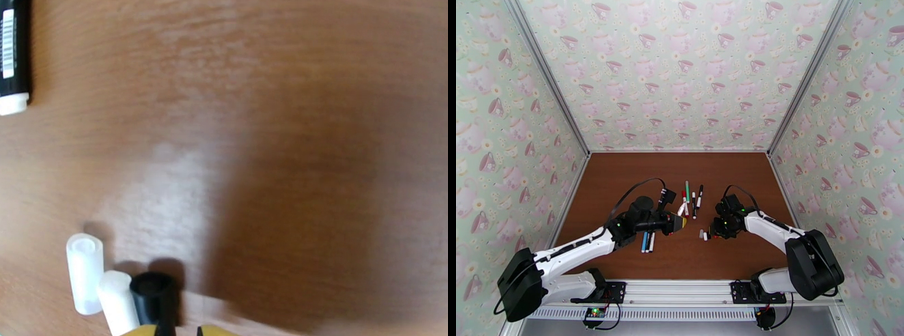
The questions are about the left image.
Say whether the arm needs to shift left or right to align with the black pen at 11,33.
left
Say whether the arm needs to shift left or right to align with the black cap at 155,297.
left
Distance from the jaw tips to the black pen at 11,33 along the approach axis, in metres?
0.047
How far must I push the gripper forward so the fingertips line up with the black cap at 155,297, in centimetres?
1.1
